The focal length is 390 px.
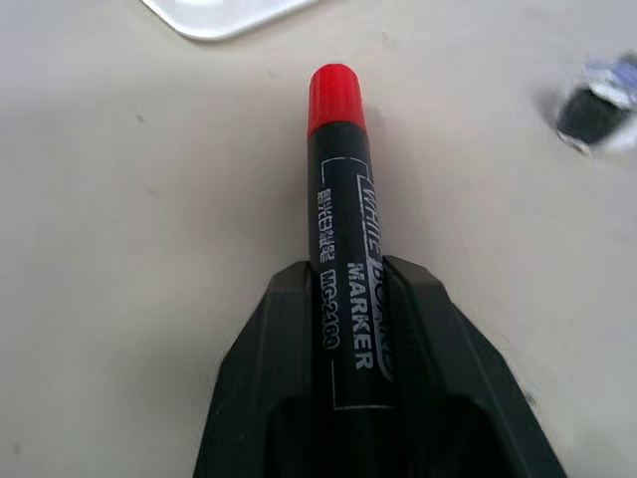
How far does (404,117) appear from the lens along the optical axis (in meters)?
0.137

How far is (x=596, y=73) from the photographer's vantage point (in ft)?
0.414

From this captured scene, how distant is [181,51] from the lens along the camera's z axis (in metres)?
0.165

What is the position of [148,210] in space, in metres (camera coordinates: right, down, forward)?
(-0.051, -0.009, 0.121)

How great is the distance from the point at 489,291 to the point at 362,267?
39 millimetres

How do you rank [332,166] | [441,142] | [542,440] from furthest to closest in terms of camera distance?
[441,142]
[332,166]
[542,440]

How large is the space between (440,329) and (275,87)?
0.117 metres

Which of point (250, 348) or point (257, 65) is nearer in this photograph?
point (250, 348)

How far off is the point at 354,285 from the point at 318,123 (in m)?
0.053

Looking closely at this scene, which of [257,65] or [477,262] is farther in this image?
[257,65]

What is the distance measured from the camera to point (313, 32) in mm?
167

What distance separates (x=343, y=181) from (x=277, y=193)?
2.9 centimetres

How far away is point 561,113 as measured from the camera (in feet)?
0.436

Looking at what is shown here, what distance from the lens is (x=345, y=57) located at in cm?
15.7

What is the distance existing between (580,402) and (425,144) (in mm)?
83

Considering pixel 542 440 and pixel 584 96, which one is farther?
pixel 584 96

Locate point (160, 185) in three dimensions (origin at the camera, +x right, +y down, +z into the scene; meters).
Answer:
(-0.049, -0.017, 0.126)

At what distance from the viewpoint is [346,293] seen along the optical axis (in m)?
0.080

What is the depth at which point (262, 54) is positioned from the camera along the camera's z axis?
0.160 meters

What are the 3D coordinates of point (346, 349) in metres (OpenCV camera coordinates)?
(0.006, 0.021, 0.074)

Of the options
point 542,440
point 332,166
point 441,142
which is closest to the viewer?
point 542,440

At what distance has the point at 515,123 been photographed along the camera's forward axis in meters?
0.132
